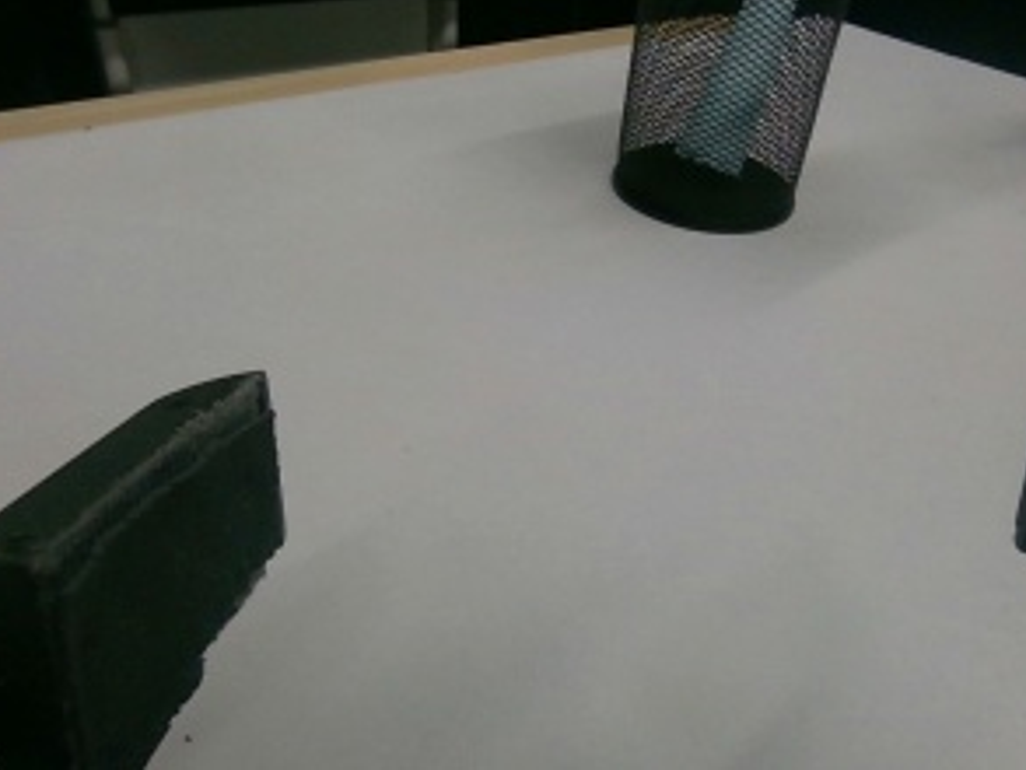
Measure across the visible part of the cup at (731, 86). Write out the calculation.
Physical span ≈ 7.3 cm
Opposite edges: (633, 74), (817, 97)
Span in the image = √((817 - 633)² + (97 - 74)²) = 185 px
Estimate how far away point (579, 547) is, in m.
0.18
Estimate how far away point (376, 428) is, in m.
0.21
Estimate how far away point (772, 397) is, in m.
0.24
